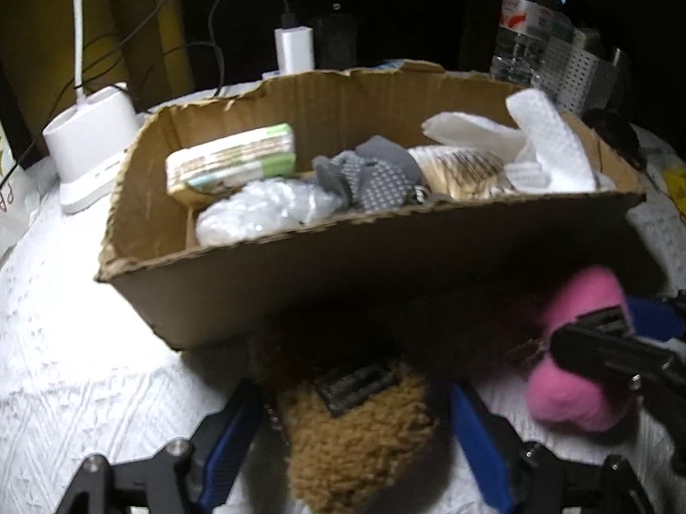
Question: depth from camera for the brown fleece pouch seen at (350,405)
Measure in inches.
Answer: Maybe 3.7 in.

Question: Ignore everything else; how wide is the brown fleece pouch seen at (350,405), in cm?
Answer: About 5.0 cm across.

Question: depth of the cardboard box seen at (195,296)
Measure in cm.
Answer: Depth: 8.9 cm.

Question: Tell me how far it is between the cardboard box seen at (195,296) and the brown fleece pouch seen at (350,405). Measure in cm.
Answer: Somewhere around 5.8 cm.

